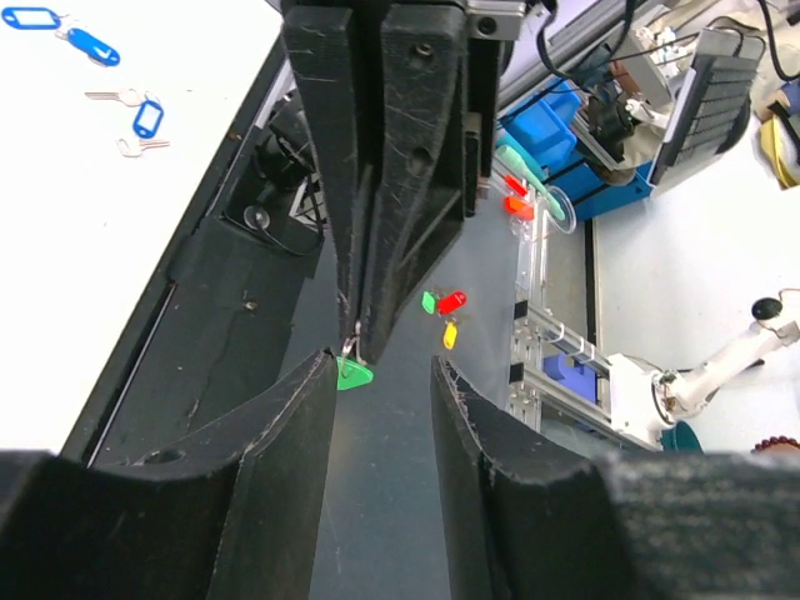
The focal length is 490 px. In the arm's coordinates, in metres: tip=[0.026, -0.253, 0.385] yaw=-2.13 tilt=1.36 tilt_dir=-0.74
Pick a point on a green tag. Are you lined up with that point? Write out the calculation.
Green tag: pixel (354, 375)
Going straight down, the gripper lands at: (112, 458)
Error right in the picture ≈ 0.019 m
Error up in the picture ≈ 0.009 m
Picture right, in the arm's axes = (cos(yaw), sin(yaw)) = (cos(-2.13), sin(-2.13)) = (-0.531, -0.848)
Picture up, in the arm's axes = (-sin(yaw), cos(yaw)) = (0.848, -0.531)
Move = error right · picture right + error up · picture up = 0.019 · (-0.531, -0.848) + 0.009 · (0.848, -0.531) = (-0.002, -0.021) m
Target = tip + move = (0.026, -0.253) + (-0.002, -0.021) = (0.024, -0.274) m
Distance to move = √((-0.002)² + (-0.021)²) = 0.021 m
Lined up (within 0.02 m)? 0.021 ≥ 0.02, so no
